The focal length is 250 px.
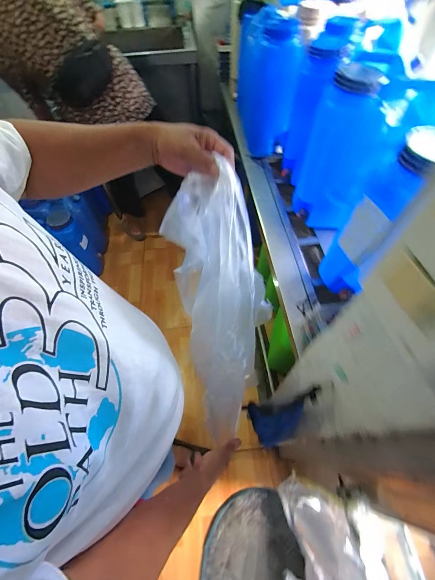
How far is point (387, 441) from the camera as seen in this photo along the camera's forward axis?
0.333 m

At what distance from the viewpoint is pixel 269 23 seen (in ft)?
2.957

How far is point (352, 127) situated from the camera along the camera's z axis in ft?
2.247

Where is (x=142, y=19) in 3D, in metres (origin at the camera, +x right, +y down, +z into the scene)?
(-0.431, -1.565, 1.472)

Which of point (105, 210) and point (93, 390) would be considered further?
point (105, 210)

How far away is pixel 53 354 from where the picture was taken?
214mm

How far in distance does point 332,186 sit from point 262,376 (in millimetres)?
935

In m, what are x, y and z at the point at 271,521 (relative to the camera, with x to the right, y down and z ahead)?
(0.202, 0.866, 0.953)

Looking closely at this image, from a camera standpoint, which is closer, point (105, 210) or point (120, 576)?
point (120, 576)

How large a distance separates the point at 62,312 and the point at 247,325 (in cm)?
34.9

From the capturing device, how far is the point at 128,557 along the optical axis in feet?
0.939

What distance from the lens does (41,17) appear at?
0.892 metres

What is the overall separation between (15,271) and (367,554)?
67.8 centimetres

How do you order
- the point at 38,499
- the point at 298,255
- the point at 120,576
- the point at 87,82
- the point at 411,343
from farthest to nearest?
the point at 87,82 → the point at 298,255 → the point at 120,576 → the point at 38,499 → the point at 411,343

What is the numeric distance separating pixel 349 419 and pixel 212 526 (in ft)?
3.250

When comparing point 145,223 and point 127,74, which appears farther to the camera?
point 145,223

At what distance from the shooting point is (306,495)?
0.606 m

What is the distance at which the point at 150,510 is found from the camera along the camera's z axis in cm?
35.8

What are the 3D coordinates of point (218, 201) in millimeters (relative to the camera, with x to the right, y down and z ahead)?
(2, -121, 349)

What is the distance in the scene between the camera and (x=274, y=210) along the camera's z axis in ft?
3.363

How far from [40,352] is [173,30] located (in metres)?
2.078

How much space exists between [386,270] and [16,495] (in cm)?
24.8

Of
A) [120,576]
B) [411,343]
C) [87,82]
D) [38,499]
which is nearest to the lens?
[411,343]
